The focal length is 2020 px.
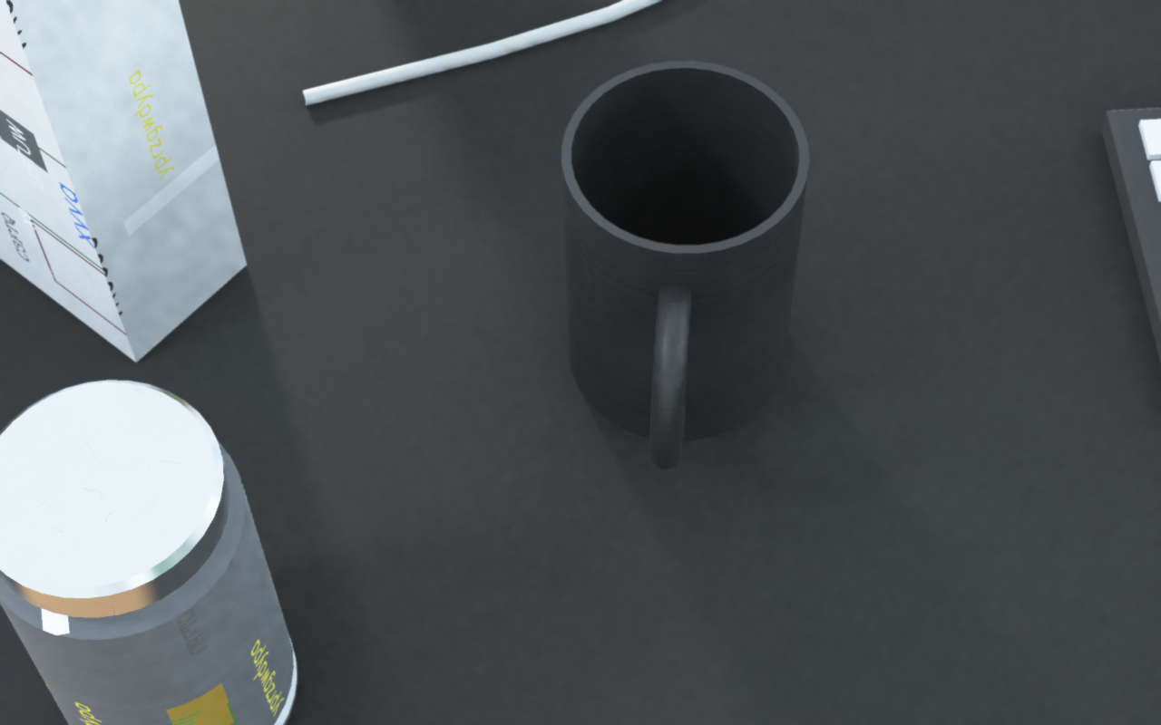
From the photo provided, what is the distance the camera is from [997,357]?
69.8 cm

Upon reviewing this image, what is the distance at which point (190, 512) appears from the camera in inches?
20.36

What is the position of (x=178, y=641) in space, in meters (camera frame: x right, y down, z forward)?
(-0.106, 0.073, 0.533)

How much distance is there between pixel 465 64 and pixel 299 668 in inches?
10.00

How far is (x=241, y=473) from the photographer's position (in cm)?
67.7

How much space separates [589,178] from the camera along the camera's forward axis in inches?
25.64

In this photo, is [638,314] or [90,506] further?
[638,314]

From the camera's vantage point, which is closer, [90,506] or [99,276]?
[90,506]

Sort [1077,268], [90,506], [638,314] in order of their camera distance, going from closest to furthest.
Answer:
[90,506] < [638,314] < [1077,268]

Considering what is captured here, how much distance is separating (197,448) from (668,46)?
0.318 m

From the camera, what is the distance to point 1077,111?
0.758 meters

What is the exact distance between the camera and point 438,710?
62.9cm

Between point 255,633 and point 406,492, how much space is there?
0.114 metres

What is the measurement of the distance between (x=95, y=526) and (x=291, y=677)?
0.397ft

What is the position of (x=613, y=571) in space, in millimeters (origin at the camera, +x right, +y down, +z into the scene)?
(11, 68, 655)

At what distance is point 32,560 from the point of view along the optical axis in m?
0.510

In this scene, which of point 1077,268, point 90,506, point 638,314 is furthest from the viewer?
point 1077,268

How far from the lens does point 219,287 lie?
71.7 cm

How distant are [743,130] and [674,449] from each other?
4.26 inches

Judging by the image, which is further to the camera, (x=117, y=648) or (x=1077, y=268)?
(x=1077, y=268)

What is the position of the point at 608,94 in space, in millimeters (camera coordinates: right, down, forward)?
(9, -83, 629)

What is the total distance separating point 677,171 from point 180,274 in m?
0.173

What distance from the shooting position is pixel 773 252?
0.610 metres
